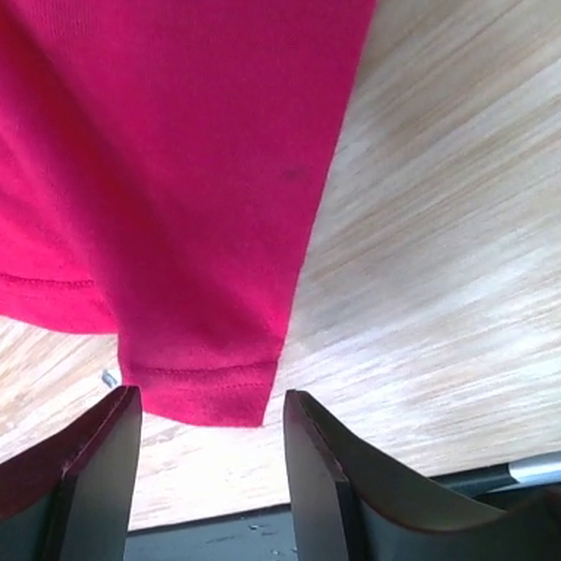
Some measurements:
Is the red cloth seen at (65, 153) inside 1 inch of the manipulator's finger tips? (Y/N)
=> N
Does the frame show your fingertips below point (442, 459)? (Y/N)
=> N
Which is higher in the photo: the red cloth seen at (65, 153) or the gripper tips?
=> the red cloth seen at (65, 153)
